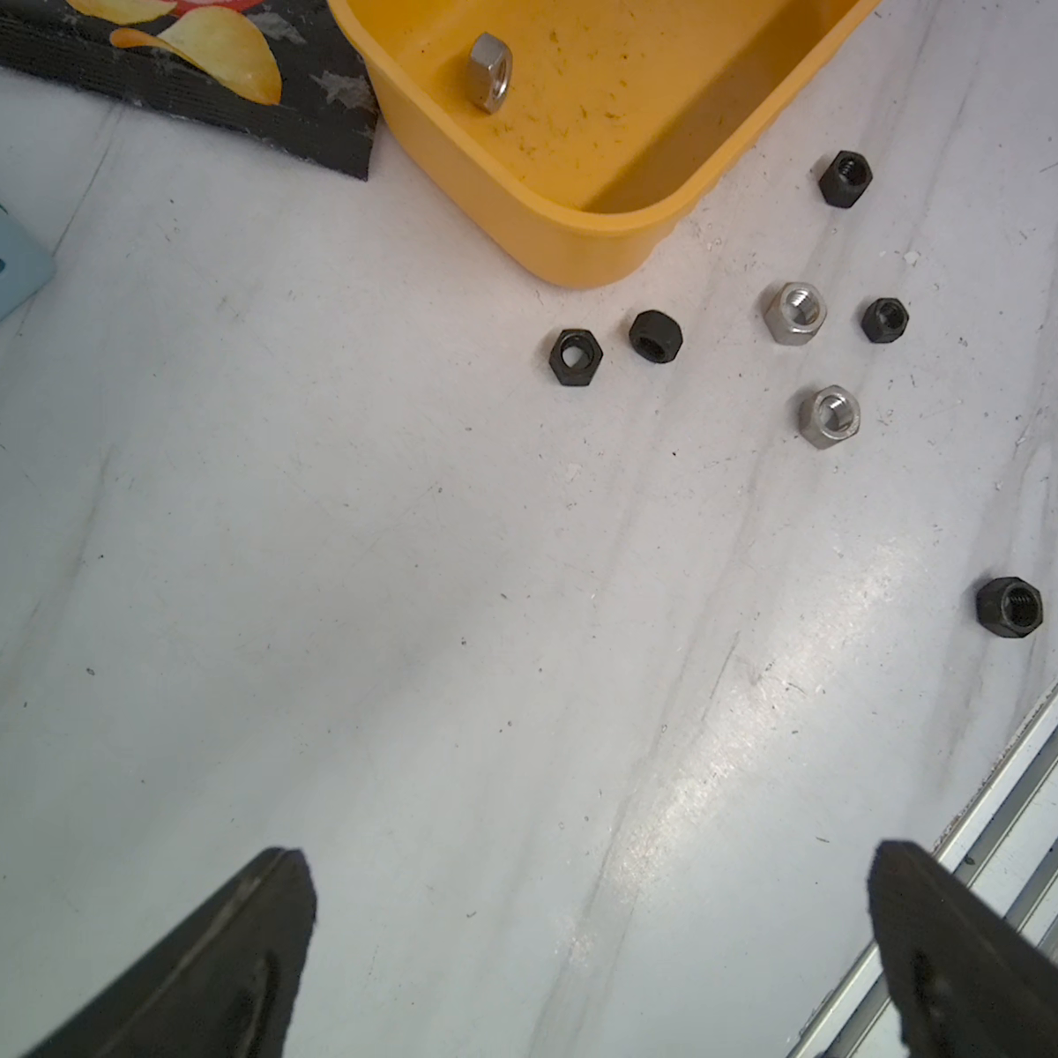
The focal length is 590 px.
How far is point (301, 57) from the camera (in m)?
0.252
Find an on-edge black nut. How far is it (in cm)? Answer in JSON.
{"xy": [659, 336], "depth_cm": 25.5}
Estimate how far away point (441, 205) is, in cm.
26.5
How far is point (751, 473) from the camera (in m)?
0.273
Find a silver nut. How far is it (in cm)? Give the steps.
Pixel: (793, 317)
Edge pixels: (777, 341), (814, 288)
Size in pixels = sqrt((814 - 777)^2 + (341 - 288)^2) = 65 px
Physical size ≈ 2.9 cm
Depth = focal length * physical size / size in pixels = 590 * 2.9 / 65 = 26.3 cm
